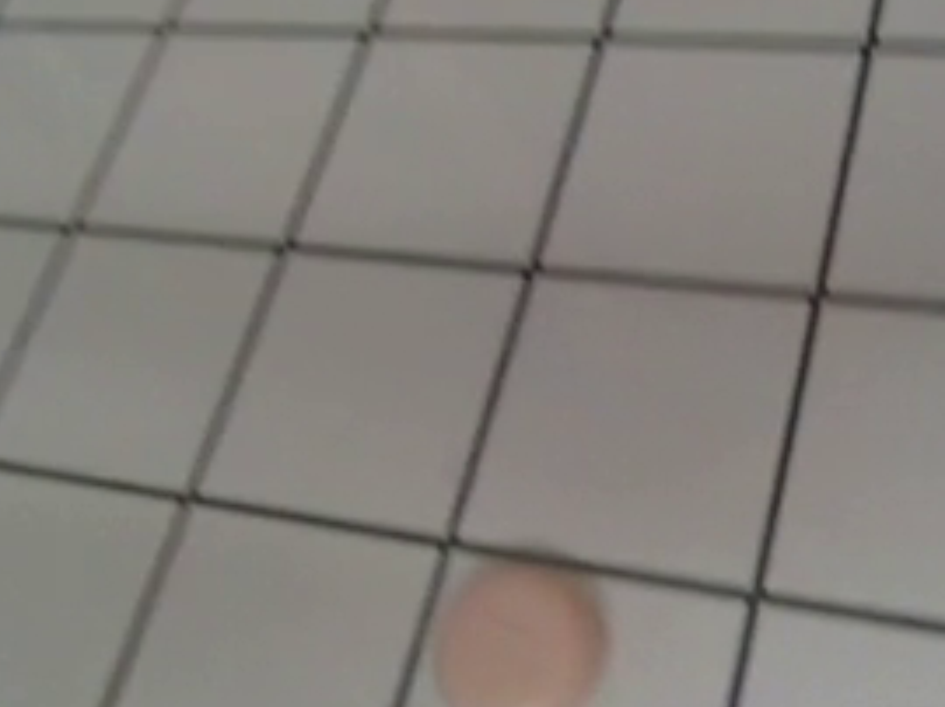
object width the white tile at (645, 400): 9.4 cm.
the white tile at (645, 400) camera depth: 44.2 cm.
